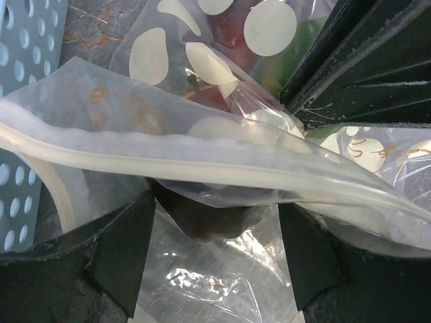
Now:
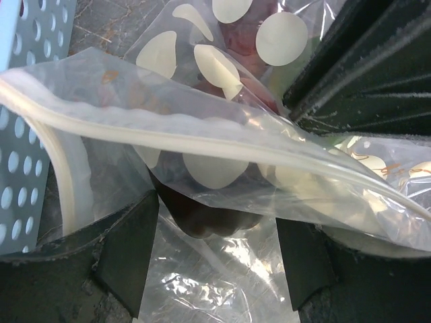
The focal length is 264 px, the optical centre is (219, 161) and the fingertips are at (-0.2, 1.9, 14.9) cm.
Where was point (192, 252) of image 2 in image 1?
[196, 246]
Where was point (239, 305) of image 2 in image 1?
[245, 294]
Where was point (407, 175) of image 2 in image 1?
[405, 155]
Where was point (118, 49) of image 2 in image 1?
[115, 30]
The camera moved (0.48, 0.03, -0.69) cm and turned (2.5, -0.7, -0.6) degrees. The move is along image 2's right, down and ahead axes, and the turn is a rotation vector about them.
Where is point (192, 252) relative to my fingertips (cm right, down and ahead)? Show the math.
Same point in image 1: (196, 246)
Lens distortion: small
Without the rotation = (196, 246) rotated by (-2.5, 0.7, 0.6) degrees = (198, 259)
Disparity in y = 259 − 252 = 7 px, too small to triangulate
Depth by eye ≈ 17.4 cm
Right of the camera = (x − centre x) × depth / focal length = (192 − 219) × 17.4 / 264 = -1.8 cm
Down from the camera = (y − centre y) × depth / focal length = (252 − 161) × 17.4 / 264 = 6.0 cm
From the fingertips = (right, down, depth) − fingertips = (-1.8, 6.0, 17.4) − (-0.2, 1.9, 14.9) = (-1.6, 4.1, 2.5) cm
If I closed now, would that point be between the fingertips? no
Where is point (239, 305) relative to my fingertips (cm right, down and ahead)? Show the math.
Same point in image 1: (245, 294)
Lens distortion: small
Without the rotation = (245, 294) rotated by (-2.5, 0.7, 0.6) degrees = (247, 309)
Disparity in x = 247 − 239 = 8 px, too small to triangulate
Depth by eye ≈ 17.8 cm
Right of the camera ≈ 1.3 cm
Down from the camera ≈ 9.9 cm
From the fingertips = (right, down, depth) − fingertips = (1.3, 9.9, 17.8) − (-0.2, 1.9, 14.9) = (1.5, 8.0, 2.9) cm
If I closed now, would that point be between the fingertips? no
